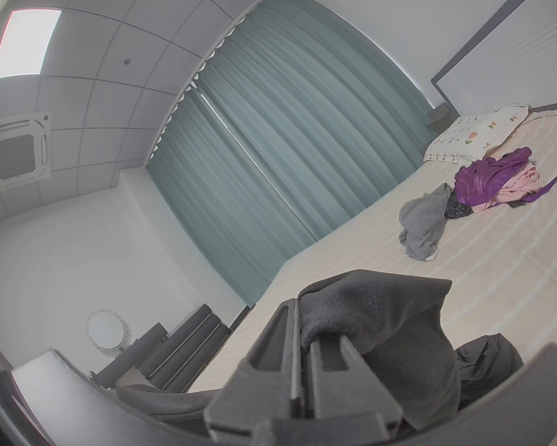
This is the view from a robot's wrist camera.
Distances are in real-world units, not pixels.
Please compute the straight-line distance between the point at [394, 167] and the point at [231, 271]. A rough figure will do. 2.4 meters
Farther one, the point at [149, 250] or the point at [283, 169]? the point at [149, 250]
how far away is the point at [381, 152] from the point at [283, 169]
A rough figure will do. 0.9 meters
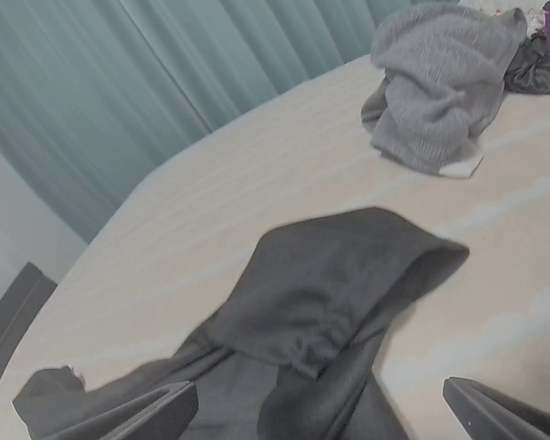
Please compute the straight-line distance between the point at [191, 90] and the point at [65, 233]. A rough figure will do. 1.7 meters
Farther one, the point at [292, 29] or the point at [65, 233]? the point at [65, 233]
how far away is the point at [292, 29] from the point at [453, 355]
A rough figure will do. 1.4 meters
